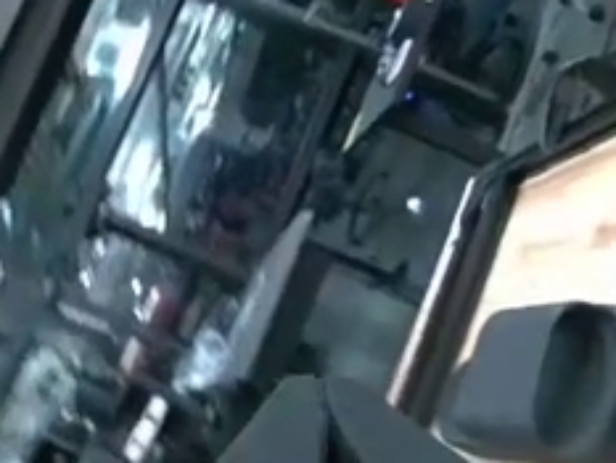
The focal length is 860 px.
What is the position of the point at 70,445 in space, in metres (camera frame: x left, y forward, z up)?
(0.178, 0.624, -0.160)

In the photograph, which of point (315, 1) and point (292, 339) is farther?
point (315, 1)

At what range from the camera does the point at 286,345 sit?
3.900 ft

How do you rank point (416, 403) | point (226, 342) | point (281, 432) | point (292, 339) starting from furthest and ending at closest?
point (226, 342)
point (292, 339)
point (416, 403)
point (281, 432)

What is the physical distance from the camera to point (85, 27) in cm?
383.4

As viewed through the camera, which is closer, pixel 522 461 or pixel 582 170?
pixel 522 461

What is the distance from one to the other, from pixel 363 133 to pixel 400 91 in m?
0.340

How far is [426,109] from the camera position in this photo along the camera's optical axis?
3.272 metres

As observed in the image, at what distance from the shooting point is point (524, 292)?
69.2 cm

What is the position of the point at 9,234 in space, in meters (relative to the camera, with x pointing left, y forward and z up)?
(1.329, 3.733, -0.012)

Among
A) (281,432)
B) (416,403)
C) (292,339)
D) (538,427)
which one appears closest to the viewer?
(281,432)

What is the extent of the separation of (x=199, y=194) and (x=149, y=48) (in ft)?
2.270

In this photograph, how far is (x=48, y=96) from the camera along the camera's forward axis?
12.483 ft

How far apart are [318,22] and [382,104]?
4.160ft

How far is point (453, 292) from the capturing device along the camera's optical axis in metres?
0.817

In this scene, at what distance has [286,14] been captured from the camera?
3.847 metres

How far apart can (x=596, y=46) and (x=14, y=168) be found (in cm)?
254.0

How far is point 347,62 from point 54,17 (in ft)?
4.314

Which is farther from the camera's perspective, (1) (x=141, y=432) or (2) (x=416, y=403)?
(2) (x=416, y=403)

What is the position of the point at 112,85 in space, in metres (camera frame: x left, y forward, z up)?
(0.887, 3.854, 0.654)

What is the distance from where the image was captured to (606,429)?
1.430ft

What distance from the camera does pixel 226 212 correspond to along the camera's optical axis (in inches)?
154.22

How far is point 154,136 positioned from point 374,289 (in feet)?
4.090
